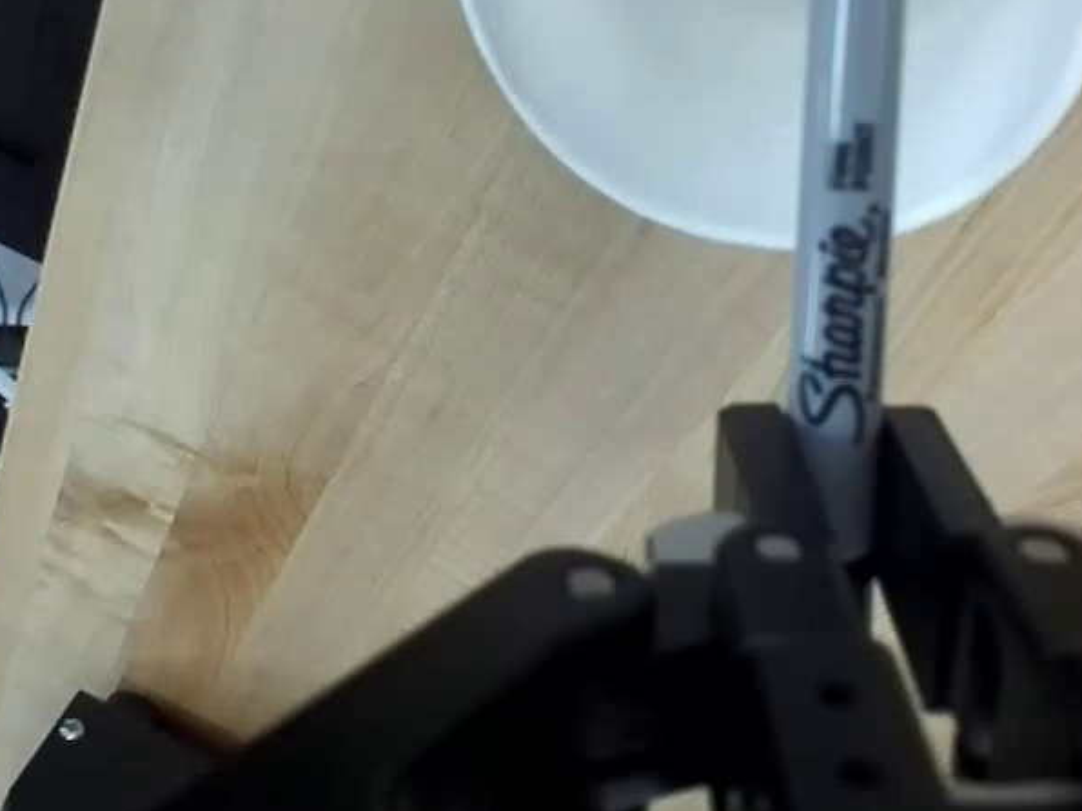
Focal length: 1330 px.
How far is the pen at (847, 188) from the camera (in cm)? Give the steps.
Actual size ≈ 1.1 cm
Opposite edges: (800, 186), (893, 191)
Size in the image = √((893 − 800)² + (191 − 186)²) = 93 px
Depth = focal length × actual size ÷ size in the image = 1330 × 1.1 ÷ 93 = 15.7 cm
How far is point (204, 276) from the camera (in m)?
0.406
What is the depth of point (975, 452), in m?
0.366
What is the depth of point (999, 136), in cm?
18.9
